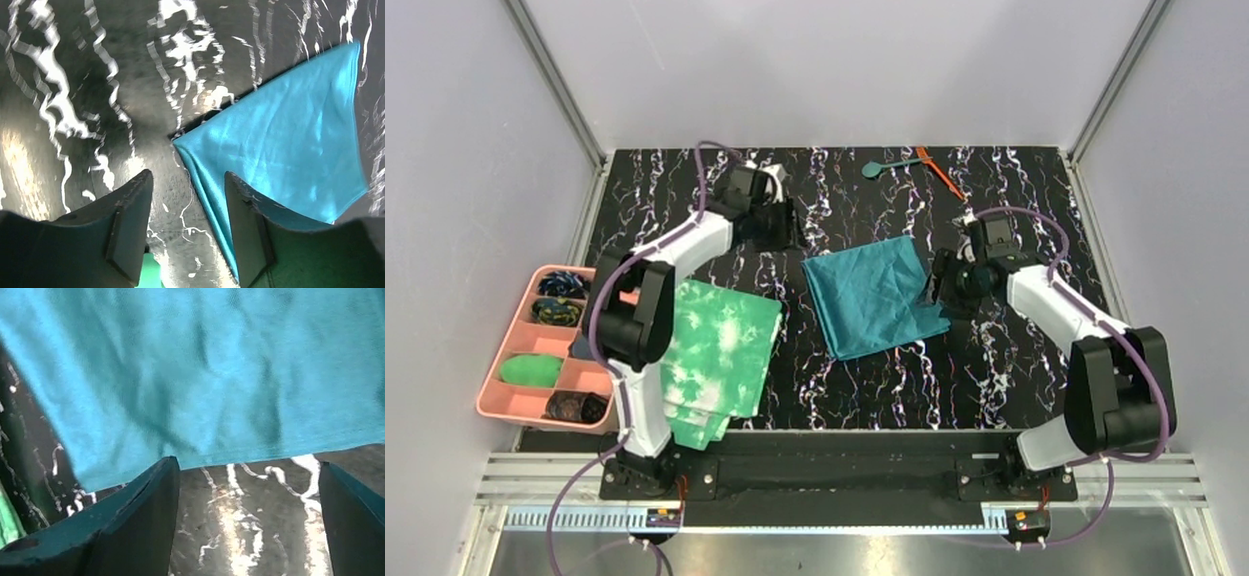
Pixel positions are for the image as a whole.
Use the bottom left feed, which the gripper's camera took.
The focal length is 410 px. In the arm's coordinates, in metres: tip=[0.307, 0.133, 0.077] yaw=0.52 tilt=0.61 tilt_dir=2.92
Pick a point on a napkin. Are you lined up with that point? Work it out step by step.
Napkin: at (192, 309)
Spot straight below the gripper: (307, 402)
Error right in the picture ≈ -0.063 m
Error up in the picture ≈ 0.039 m
Picture right, in the arm's axes = (cos(yaw), sin(yaw)) = (cos(0.52), sin(0.52)) = (0.868, 0.497)
Picture up, in the arm's axes = (-sin(yaw), cos(yaw)) = (-0.497, 0.868)
Move = error right × picture right + error up × picture up = -0.063 × (0.868, 0.497) + 0.039 × (-0.497, 0.868) = (-0.074, 0.003) m
Target = tip + move = (0.307, 0.133) + (-0.074, 0.003) = (0.233, 0.136) m
Length of the move = √((-0.074)² + 0.003²) = 0.074 m
Lined up (within 0.02 m)? 0.074 ≥ 0.02, so no
